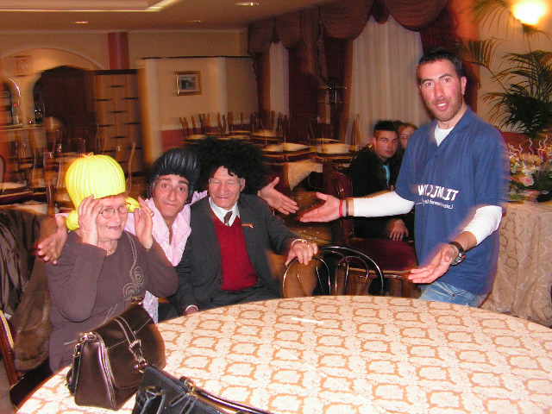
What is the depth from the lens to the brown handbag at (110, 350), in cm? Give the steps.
Edge pixels: (69, 390), (161, 336)
Real size across the line of sight ≈ 28.3 cm
Apparent size = sqrt((161 - 69)^2 + (390 - 336)^2) = 107 px
Focal length ≈ 570 px
Distance = focal length * real size / apparent size = 570 * 28.3 / 107 = 150.8 cm
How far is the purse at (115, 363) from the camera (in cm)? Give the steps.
Edge pixels: (68, 390), (161, 335)
Real size across the line of sight ≈ 28.3 cm
Apparent size = sqrt((161 - 68)^2 + (390 - 335)^2) = 108 px
Distance = focal length * real size / apparent size = 570 * 28.3 / 108 = 149.4 cm
